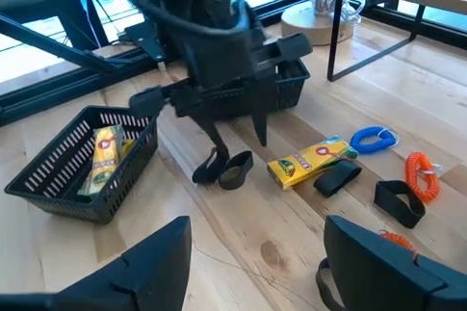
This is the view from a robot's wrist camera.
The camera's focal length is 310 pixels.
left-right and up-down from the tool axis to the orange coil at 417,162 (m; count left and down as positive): [-0.189, +0.054]
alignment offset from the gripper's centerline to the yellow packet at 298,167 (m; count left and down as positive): [-0.058, +0.060]
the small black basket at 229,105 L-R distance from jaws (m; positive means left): +0.019
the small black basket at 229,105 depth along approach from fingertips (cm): 33.6
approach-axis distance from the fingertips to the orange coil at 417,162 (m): 0.228
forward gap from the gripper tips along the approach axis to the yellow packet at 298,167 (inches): 9.0
